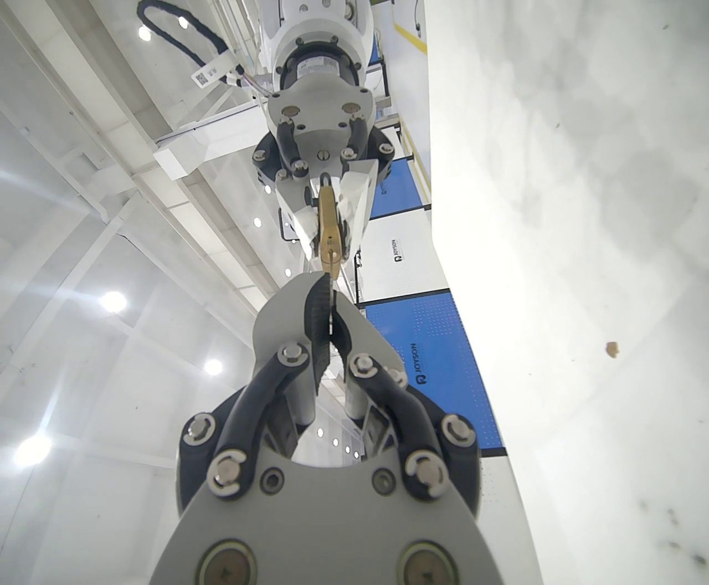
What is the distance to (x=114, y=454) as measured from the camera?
273.2 centimetres

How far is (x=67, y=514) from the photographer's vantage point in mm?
2207

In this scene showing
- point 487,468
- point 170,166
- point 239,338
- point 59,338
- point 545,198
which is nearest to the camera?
point 545,198

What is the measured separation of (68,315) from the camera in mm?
2547

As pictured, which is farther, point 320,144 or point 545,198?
point 545,198

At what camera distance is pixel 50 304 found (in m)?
2.41

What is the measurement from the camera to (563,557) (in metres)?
0.26

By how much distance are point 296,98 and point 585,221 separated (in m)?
0.24

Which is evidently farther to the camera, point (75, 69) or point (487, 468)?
point (75, 69)

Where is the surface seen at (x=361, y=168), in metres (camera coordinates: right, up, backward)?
(0.017, 0.084, -0.174)

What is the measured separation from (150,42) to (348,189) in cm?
510.7

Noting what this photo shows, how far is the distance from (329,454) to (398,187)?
5959 mm

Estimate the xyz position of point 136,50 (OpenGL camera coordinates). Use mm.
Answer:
(-2664, 3274, -3192)

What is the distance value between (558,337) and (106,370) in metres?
3.83

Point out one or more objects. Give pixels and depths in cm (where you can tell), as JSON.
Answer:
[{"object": "key", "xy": [334, 270]}, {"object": "brass lock", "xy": [329, 219], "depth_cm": 15.4}]

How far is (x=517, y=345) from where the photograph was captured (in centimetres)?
33.2

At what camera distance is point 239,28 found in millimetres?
4214

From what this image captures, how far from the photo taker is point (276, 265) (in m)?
6.20
